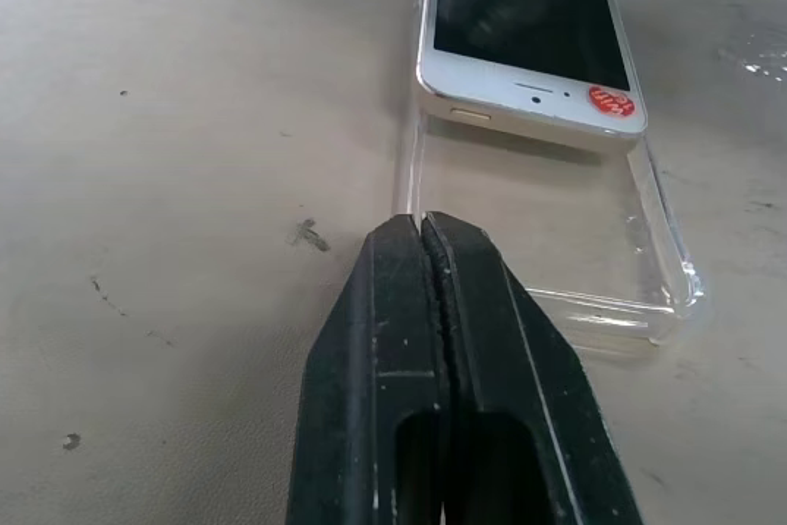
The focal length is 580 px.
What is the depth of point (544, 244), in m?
0.117
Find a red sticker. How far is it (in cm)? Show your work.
Pixel: (610, 101)
Endpoints: (589, 96), (634, 107)
Span in pixels = sqrt((634 - 589)^2 + (107 - 96)^2) = 46 px
Actual span ≈ 1.1 cm
Distance = focal length * actual span / span in pixels = 580 * 1.1 / 46 = 13.9 cm
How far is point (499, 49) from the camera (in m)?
0.139
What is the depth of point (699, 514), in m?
0.087
